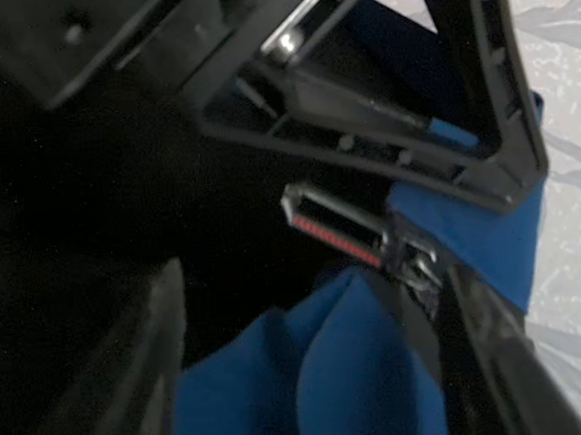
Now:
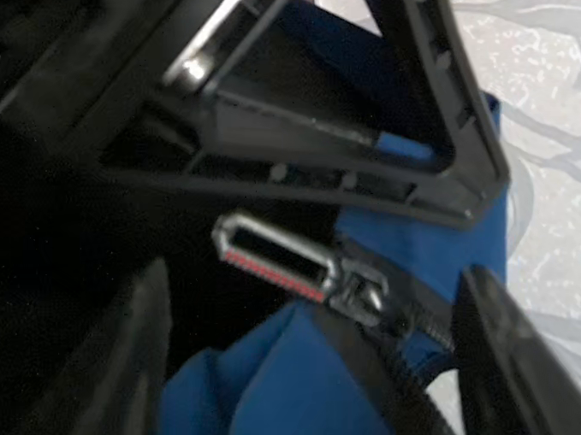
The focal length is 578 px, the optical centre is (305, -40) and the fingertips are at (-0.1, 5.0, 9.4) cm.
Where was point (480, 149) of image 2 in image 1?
[524, 140]
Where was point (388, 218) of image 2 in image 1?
[435, 196]
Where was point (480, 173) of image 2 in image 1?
[522, 163]
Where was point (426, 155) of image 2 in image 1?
[473, 143]
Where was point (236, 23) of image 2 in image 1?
[322, 6]
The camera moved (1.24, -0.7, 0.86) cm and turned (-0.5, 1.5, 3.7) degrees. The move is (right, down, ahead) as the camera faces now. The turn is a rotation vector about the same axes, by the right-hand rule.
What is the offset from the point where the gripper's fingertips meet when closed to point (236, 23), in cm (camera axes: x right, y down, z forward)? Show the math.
Match in image 1: (322, 6)
Lens distortion: small
With the camera's turn undone = (322, 6) rotated by (0.5, -1.5, -3.7) degrees = (310, 0)
Shift in x = 310 − 236 = 74 px
Pixels from centre = 310 − 305 = 5 px
Depth = (focal length × move right − pixels from centre × move ahead) / shift = (578 × 1.24 − 5 × 0.86) / 74 = (716.72 − 4.3) / 74 = 712.42 / 74 = 9.6 cm
Right of the camera = (x − centre x) × depth / focal length = (236 − 305) × 9.6 / 578 = -1.1 cm
Down from the camera = (y − centre y) × depth / focal length = (23 − (-40)) × 9.6 / 578 = 1.0 cm
Offset = (right, down, depth) − fingertips = (-1.1, 1.0, 9.6) − (-0.1, 5.0, 9.4) = (-1.0, -4.0, 0.2) cm
Between the fingers? no
